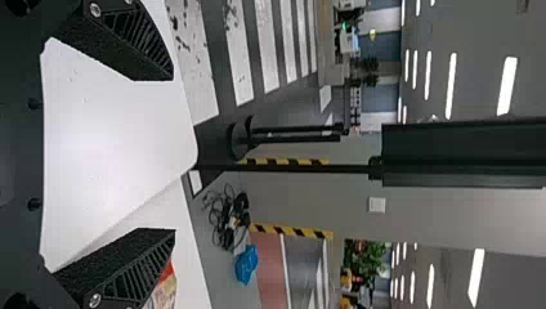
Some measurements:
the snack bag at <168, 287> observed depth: 0.57 m
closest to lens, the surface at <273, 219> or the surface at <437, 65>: The surface at <273, 219>
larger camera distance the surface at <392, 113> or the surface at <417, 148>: The surface at <392, 113>
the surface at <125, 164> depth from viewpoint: 0.43 m
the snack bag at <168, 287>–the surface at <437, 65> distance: 7.68 m
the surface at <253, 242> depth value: 2.77 m
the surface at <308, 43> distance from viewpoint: 5.26 m
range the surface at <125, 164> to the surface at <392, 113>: 15.04 m
